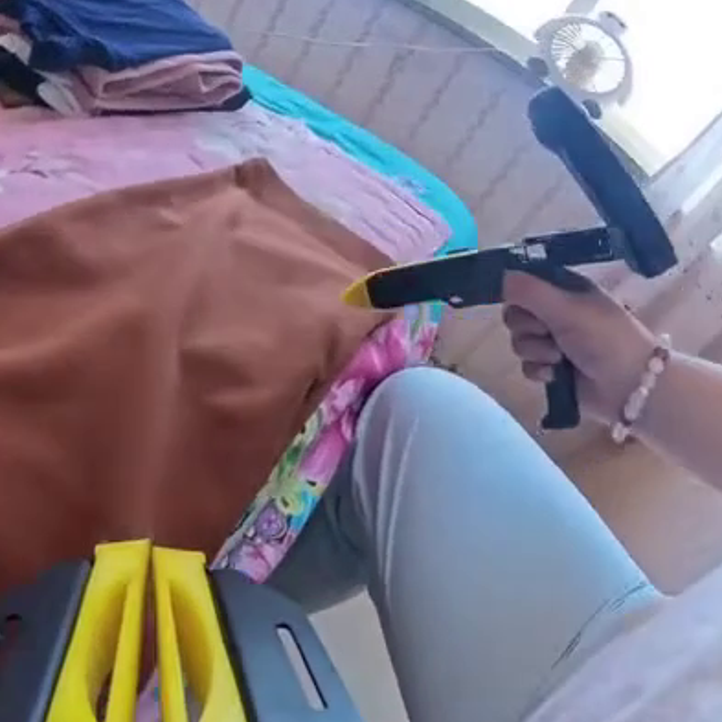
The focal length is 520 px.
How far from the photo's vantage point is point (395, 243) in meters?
0.688

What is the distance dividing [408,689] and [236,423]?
8.97 inches

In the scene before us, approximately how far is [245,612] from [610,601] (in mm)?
275

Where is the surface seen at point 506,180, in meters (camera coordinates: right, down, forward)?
(0.481, -0.580, 1.689)

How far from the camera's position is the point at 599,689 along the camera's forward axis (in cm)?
23.2

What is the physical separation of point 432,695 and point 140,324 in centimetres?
30.2

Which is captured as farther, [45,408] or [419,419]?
[419,419]

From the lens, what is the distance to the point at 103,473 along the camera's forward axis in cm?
21.8

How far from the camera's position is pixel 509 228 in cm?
174.8

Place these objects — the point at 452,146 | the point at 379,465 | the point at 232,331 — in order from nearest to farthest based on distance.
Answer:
the point at 232,331 → the point at 379,465 → the point at 452,146

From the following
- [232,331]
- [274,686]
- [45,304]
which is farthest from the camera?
[232,331]

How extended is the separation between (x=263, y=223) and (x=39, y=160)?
0.711 ft

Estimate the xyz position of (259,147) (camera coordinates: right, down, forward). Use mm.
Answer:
(-116, -297, 707)

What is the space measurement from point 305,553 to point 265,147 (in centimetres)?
54.0

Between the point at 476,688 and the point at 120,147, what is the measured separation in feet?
1.896

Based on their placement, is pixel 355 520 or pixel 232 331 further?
pixel 355 520

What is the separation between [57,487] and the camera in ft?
0.656

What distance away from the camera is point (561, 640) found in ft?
0.889

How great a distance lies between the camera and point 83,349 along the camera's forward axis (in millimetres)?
256

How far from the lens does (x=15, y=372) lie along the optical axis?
0.223 meters

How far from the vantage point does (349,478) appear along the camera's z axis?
474 mm

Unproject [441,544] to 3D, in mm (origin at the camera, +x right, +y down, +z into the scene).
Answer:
(63, 125, 364)

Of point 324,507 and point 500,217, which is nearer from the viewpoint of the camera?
point 324,507
